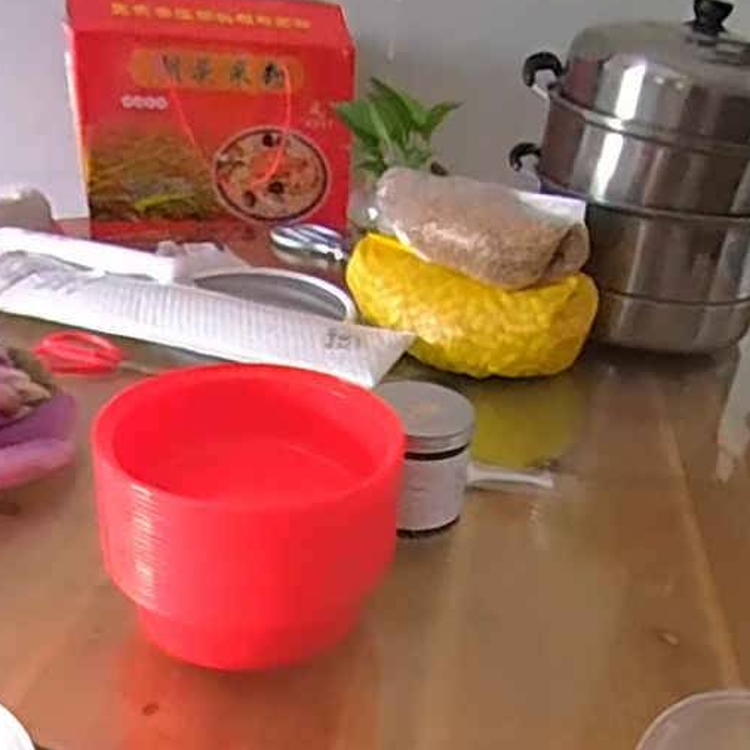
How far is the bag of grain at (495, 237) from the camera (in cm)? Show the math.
Opposite edges: (375, 205), (589, 251)
Physical size ≈ 22.1 cm
Apparent size = √((589 - 375)² + (251 - 205)²) = 219 px
Focal length ≈ 870 px
Depth = focal length · physical size / apparent size = 870 · 22.1 / 219 = 87.8 cm
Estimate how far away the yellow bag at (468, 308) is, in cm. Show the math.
Opposite edges: (344, 276), (594, 324)
Physical size ≈ 26.2 cm
Apparent size = √((594 - 344)² + (324 - 276)²) = 255 px
Depth = focal length · physical size / apparent size = 870 · 26.2 / 255 = 89.4 cm
